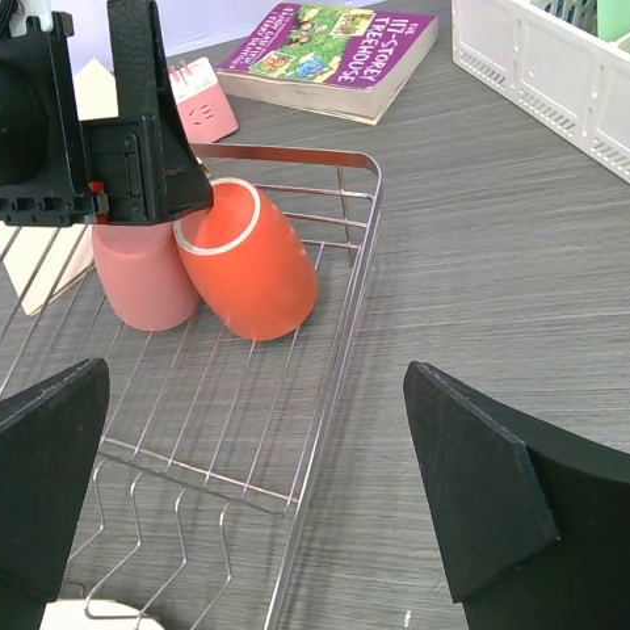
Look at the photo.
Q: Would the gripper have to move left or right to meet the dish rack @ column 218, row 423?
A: left
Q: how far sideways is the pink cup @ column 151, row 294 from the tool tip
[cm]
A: left by 7.7
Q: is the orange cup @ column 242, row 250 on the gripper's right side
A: nope
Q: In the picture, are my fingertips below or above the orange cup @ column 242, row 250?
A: below
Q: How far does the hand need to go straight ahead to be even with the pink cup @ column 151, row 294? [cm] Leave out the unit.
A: 16.2
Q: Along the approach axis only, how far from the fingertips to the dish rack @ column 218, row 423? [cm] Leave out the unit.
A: 10.5
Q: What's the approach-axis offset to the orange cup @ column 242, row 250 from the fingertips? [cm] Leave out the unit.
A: 14.4
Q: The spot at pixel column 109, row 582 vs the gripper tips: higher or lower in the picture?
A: lower
